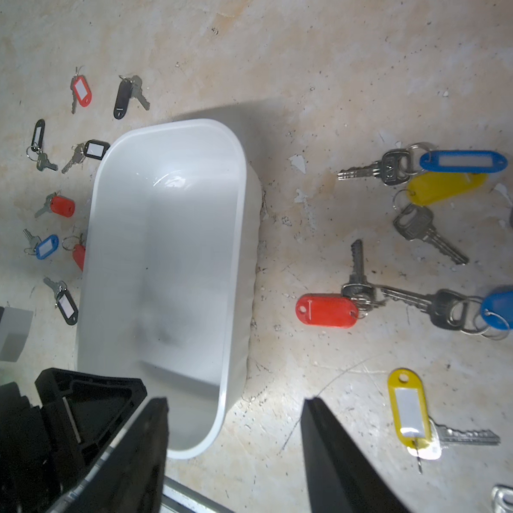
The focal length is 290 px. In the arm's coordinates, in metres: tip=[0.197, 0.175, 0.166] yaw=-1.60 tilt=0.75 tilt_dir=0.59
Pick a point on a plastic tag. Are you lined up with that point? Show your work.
Plastic tag: pixel (327, 311)
Where the gripper would land if lowered straight down: (315, 342)
Gap right in the image ≈ 0.010 m
Gap up in the image ≈ 0.024 m
Image right, in the arm's axes = (cos(yaw), sin(yaw)) = (cos(-1.60), sin(-1.60)) = (-0.029, -1.000)
Image up, in the arm's axes = (-sin(yaw), cos(yaw)) = (1.000, -0.029)
Move = gap right × image right + gap up × image up = 0.010 × (-0.029, -1.000) + 0.024 × (1.000, -0.029) = (0.024, -0.011) m
Goal = tip + move = (0.197, 0.175) + (0.024, -0.011) = (0.221, 0.164) m
Length of the move = √(0.024² + (-0.011)²) = 0.026 m
Lined up (within 0.02 m)? 0.026 ≥ 0.02, so no
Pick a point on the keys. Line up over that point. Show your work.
Keys: pixel (429, 233)
Where the gripper would land if lowered straight down: (315, 342)
Gap right in the image ≈ 0.081 m
Gap up in the image ≈ 0.078 m
Image right, in the arm's axes = (cos(yaw), sin(yaw)) = (cos(-1.60), sin(-1.60)) = (-0.029, -1.000)
Image up, in the arm's axes = (-sin(yaw), cos(yaw)) = (1.000, -0.029)
Move = gap right × image right + gap up × image up = 0.081 × (-0.029, -1.000) + 0.078 × (1.000, -0.029) = (0.076, -0.083) m
Goal = tip + move = (0.197, 0.175) + (0.076, -0.083) = (0.273, 0.092) m
Length of the move = √(0.076² + (-0.083)²) = 0.113 m
Already lined up (within 0.02 m)? 0.113 ≥ 0.02, so no
